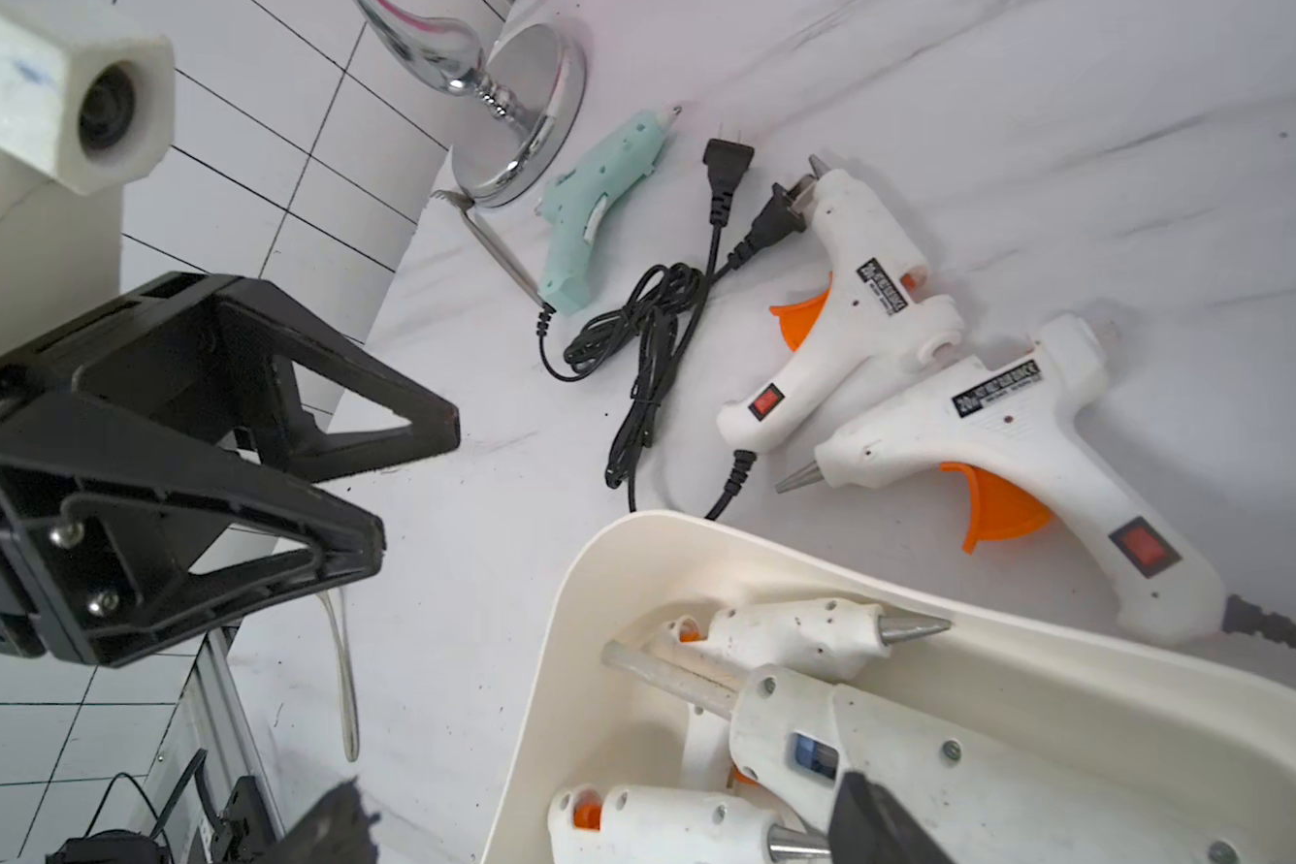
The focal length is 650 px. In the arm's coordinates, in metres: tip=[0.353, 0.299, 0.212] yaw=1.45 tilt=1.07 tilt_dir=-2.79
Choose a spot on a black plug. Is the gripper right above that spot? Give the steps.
Black plug: at (724, 154)
Going straight down, the gripper lands at: (961, 795)
Offset right in the picture: about -0.062 m
Offset up in the picture: about 0.314 m
Picture right, in the arm's axes = (cos(yaw), sin(yaw)) = (cos(1.45), sin(1.45)) = (0.121, 0.993)
Picture up, in the arm's axes = (-sin(yaw), cos(yaw)) = (-0.993, 0.121)
Move = offset right * picture right + offset up * picture up = -0.062 * (0.121, 0.993) + 0.314 * (-0.993, 0.121) = (-0.319, -0.024) m
New position = tip + move = (0.353, 0.299) + (-0.319, -0.024) = (0.034, 0.275) m
Length of the move = sqrt((-0.319)^2 + (-0.024)^2) = 0.320 m
Lined up (within 0.02 m)? 0.320 >= 0.02, so no
